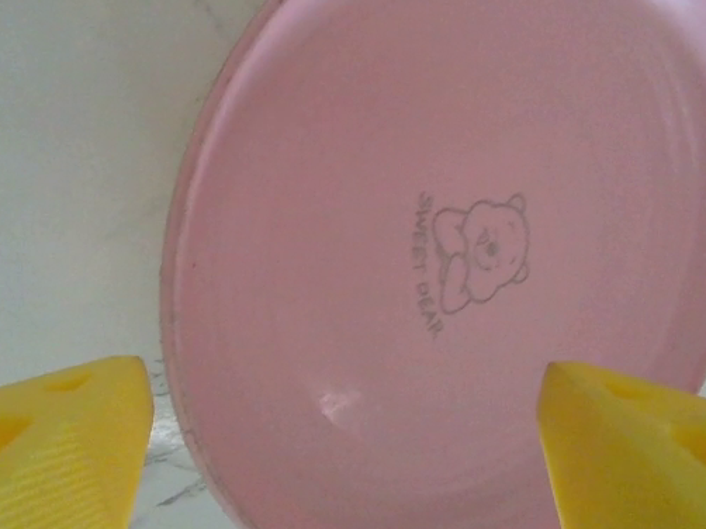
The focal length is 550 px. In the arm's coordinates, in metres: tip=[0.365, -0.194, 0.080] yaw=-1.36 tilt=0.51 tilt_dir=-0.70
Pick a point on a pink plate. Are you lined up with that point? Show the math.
Pink plate: at (471, 163)
Going straight down, the gripper lands at: (258, 285)
Gap right in the picture ≈ 0.068 m
Gap up in the picture ≈ 0.030 m
Picture right, in the arm's axes = (cos(yaw), sin(yaw)) = (cos(-1.36), sin(-1.36)) = (0.209, -0.978)
Picture up, in the arm's axes = (-sin(yaw), cos(yaw)) = (0.978, 0.209)
Move = gap right × picture right + gap up × picture up = 0.068 × (0.209, -0.978) + 0.030 × (0.978, 0.209) = (0.044, -0.060) m
New position = tip + move = (0.365, -0.194) + (0.044, -0.060) = (0.409, -0.254) m
Length of the move = √(0.044² + (-0.060)²) = 0.074 m
Lined up (within 0.02 m)? 0.074 ≥ 0.02, so no
